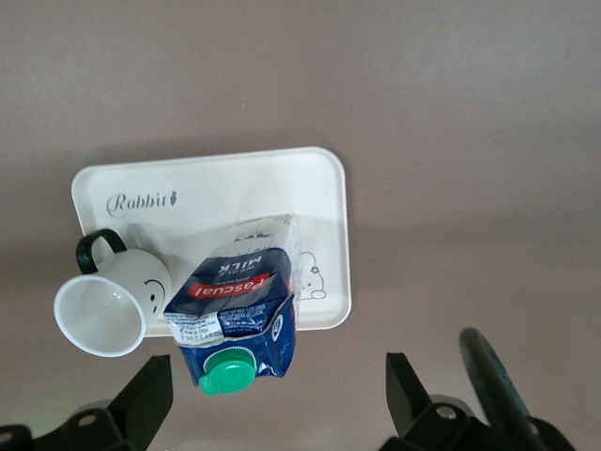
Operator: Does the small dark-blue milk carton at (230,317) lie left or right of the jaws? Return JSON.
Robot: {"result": "left"}
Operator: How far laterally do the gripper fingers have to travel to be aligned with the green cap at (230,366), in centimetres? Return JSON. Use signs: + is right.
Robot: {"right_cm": -3.2}
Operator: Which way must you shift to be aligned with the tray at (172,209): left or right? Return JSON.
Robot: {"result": "left"}
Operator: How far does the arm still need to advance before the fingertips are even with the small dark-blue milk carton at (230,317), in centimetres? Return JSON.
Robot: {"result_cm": 5.8}
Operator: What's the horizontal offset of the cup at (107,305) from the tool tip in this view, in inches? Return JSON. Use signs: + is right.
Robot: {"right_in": -8.4}
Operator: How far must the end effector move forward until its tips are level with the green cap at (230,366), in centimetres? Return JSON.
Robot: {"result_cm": 4.9}
